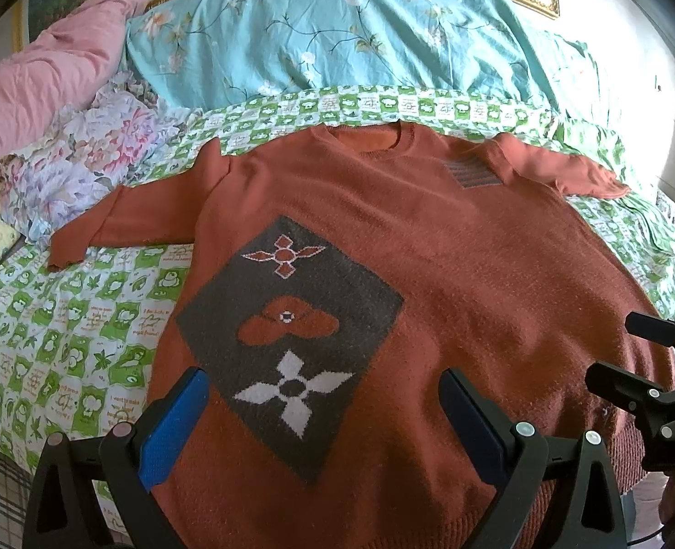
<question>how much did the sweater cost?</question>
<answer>i can't tell the sweater's price from a photo.</answer>
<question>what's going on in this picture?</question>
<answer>a rust-orange sweater with a dark diamond pattern is spread out on a bed with green and white patterned sheets, with black robot grippers in the foreground.</answer>
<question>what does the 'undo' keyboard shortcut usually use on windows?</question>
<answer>ctrl + z</answer>
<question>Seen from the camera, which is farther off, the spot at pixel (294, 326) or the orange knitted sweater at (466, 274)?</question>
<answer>The orange knitted sweater at (466, 274)</answer>
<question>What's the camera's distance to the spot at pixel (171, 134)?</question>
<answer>472 mm</answer>
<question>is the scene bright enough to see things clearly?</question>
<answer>yes, it's well lit</answer>
